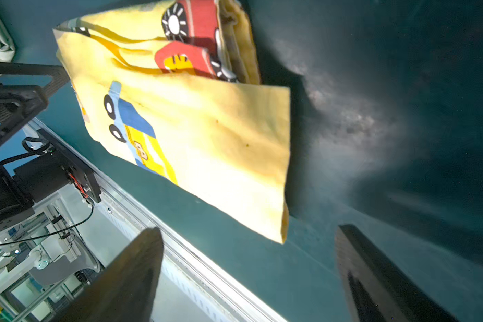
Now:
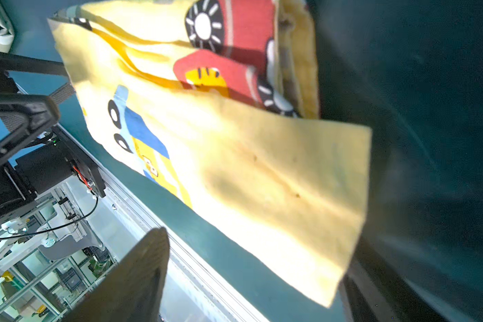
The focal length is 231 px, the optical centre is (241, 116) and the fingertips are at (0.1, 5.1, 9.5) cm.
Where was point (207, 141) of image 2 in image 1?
[182, 114]
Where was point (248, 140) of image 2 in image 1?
[209, 107]
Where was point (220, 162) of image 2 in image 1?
[193, 130]
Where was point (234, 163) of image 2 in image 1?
[202, 128]
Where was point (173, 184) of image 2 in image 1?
[160, 163]
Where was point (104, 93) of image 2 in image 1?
[100, 90]
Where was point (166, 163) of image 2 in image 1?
[153, 143]
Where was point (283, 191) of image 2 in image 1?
[237, 143]
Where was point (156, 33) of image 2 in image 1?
[141, 33]
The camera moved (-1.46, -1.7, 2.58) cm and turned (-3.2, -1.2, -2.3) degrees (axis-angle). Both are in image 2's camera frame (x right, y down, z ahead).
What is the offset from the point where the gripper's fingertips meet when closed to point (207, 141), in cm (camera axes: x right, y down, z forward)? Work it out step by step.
In image 1: (182, 114)
Lens distortion: small
Without the rotation = (182, 114) rotated by (3.2, 1.2, 2.3) degrees = (187, 99)
Shift in y = 99 − 141 = -42 px
Pixels from centre = 99 − 116 = -17 px
Depth = (focal length × move down − pixels from centre × move ahead) / shift = (231 × (-1.7) − (-17) × 2.58) / (-42) = (-392.7 − (-43.86)) / (-42) = -348.84 / (-42) = 8.3 cm
Right of the camera = (x − centre x) × depth / focal length = (207 − 241) × 8.3 / 231 = -1.2 cm
Down from the camera = (y − centre y) × depth / focal length = (141 − 116) × 8.3 / 231 = 0.9 cm
From the fingertips = (right, down, depth) − fingertips = (-1.2, 0.9, 8.3) − (0.1, 5.1, 9.5) = (-1.3, -4.2, -1.2) cm
If I closed now, would that point be between the fingertips? no
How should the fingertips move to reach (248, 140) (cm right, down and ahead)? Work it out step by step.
In image 1: (209, 107)
Lens distortion: small
Without the rotation = (209, 107) rotated by (3.2, 1.2, 2.3) degrees = (214, 93)
Shift in y = 93 − 140 = -47 px
Pixels from centre = 93 − 116 = -23 px
Depth = (focal length × move down − pixels from centre × move ahead) / shift = (231 × (-1.7) − (-23) × 2.58) / (-47) = (-392.7 − (-59.34)) / (-47) = -333.36 / (-47) = 7.1 cm
Right of the camera = (x − centre x) × depth / focal length = (248 − 241) × 7.1 / 231 = 0.2 cm
Down from the camera = (y − centre y) × depth / focal length = (140 − 116) × 7.1 / 231 = 0.7 cm
From the fingertips = (right, down, depth) − fingertips = (0.2, 0.7, 7.1) − (0.1, 5.1, 9.5) = (0.1, -4.4, -2.4) cm
If I closed now, would that point be between the fingertips? no
